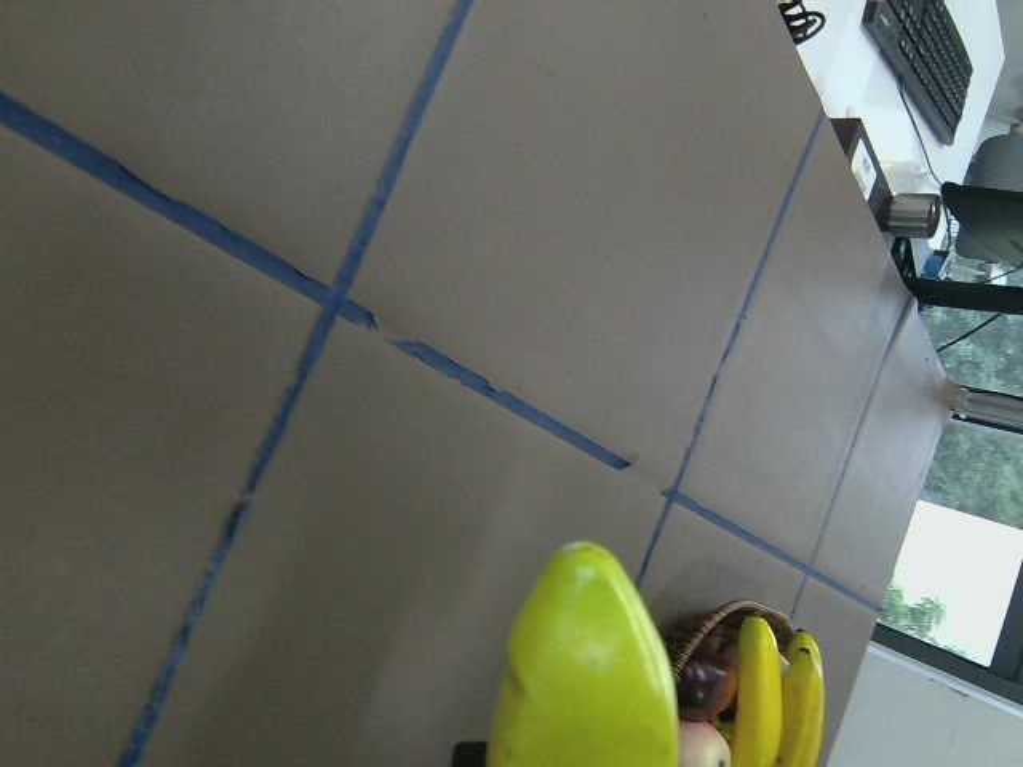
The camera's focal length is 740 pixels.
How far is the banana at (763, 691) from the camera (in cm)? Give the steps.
Real size ≈ 3.9 cm
Endpoints: (739, 691), (780, 691)
Size in pixels = 780 - 739 = 41 px
Depth = focal length * real size / size in pixels = 740 * 3.9 / 41 = 70.4 cm
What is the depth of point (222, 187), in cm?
32.6
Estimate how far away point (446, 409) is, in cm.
44.9
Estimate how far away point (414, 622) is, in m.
0.47
